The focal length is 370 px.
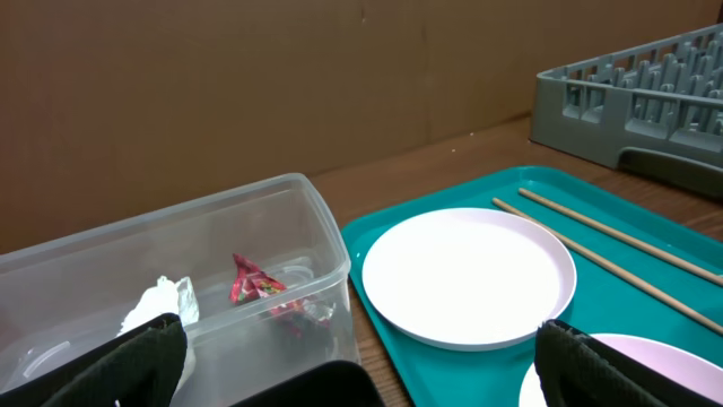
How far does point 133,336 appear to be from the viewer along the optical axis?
7.6cm

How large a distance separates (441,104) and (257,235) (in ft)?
1.354

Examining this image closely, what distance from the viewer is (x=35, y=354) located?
342 mm

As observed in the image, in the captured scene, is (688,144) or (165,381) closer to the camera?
(165,381)

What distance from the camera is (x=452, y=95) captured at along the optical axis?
0.640m

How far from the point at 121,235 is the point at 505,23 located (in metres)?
0.634

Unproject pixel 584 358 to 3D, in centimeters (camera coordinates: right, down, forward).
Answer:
(4.6, 3.2, 7.6)

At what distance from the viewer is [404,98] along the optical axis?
0.617 m

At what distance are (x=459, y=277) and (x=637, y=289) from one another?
0.475 ft

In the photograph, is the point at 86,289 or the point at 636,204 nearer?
the point at 86,289

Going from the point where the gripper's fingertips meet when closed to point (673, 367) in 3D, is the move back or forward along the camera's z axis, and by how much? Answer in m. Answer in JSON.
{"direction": "forward", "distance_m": 0.104}

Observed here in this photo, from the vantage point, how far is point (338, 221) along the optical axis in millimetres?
484

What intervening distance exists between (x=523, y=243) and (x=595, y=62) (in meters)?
0.429

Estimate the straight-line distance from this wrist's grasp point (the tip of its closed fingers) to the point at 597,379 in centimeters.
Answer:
5.3

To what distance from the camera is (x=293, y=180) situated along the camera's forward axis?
36.2cm

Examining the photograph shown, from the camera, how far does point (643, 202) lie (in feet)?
1.346

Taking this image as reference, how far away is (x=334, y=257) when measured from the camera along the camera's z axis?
9.95 inches

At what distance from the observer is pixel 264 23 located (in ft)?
1.663

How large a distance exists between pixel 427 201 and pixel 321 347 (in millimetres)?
261

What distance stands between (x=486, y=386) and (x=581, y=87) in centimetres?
43.3

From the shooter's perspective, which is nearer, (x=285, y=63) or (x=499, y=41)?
(x=285, y=63)

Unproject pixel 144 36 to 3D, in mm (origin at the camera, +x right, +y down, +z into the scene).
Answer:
(-286, -220, 475)

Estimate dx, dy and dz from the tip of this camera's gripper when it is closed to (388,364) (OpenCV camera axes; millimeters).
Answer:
(21, 90, 187)

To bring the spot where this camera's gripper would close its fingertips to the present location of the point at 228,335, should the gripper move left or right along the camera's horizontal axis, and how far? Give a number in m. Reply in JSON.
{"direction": "left", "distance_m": 0.076}

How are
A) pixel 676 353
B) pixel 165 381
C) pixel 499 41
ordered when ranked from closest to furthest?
pixel 165 381, pixel 676 353, pixel 499 41

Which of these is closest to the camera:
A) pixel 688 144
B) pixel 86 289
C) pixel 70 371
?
pixel 70 371

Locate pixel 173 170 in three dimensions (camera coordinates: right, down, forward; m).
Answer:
(-0.291, -0.053, 0.562)
